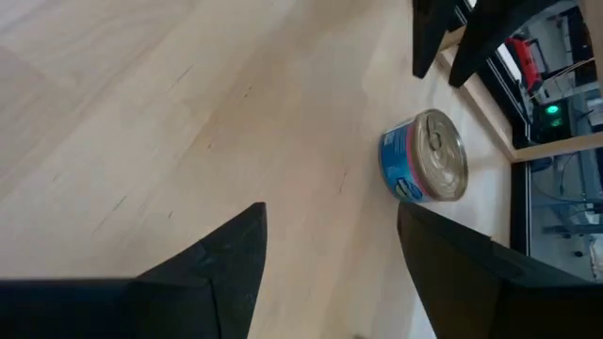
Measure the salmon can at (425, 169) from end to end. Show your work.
Physical size ≈ 7.2 cm
Endpoints: (412, 118), (433, 200)
Size in pixels = √((433 - 412)² + (200 - 118)²) = 85 px
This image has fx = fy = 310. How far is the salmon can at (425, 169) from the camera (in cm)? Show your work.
Distance = focal length × physical size / size in pixels = 310 × 7.2 / 85 = 26.3 cm
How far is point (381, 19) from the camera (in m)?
0.344
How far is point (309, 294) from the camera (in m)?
0.210
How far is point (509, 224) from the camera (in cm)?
43.9
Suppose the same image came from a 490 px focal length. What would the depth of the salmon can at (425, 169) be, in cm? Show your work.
Distance = focal length × physical size / size in pixels = 490 × 7.2 / 85 = 41.5 cm
